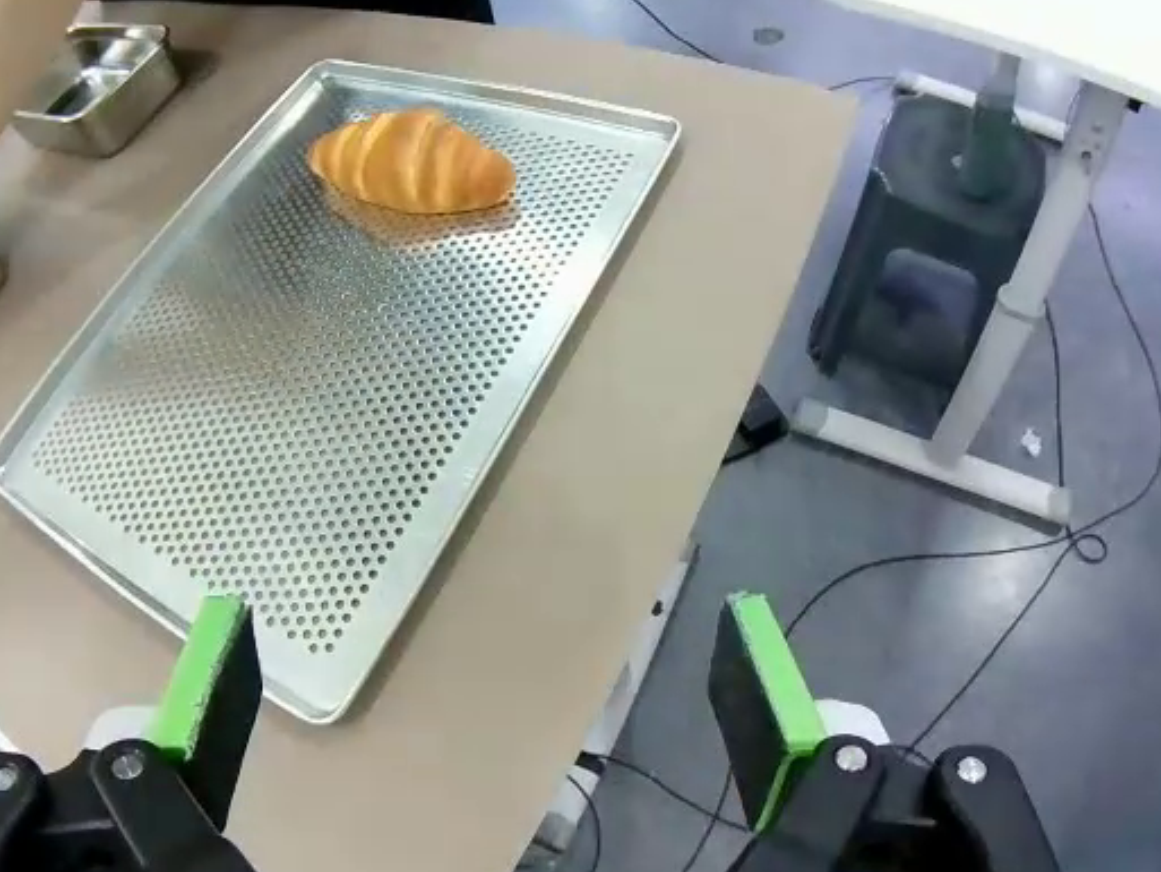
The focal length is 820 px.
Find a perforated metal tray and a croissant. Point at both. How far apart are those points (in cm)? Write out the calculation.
Perforated metal tray: pixel (277, 417), depth ≈ 44.5 cm
Croissant: pixel (413, 161), depth ≈ 47.6 cm
Difference across the image ≈ 16.8 cm
Depth difference = 47.6 - 44.5 = 3.1 cm
Straight-line distance = √(difference across the image² + depth difference²) = √(16.8² + 3.1²) = 17.1 cm
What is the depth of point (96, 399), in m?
0.48
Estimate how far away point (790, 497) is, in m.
1.26
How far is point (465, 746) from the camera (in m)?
0.33
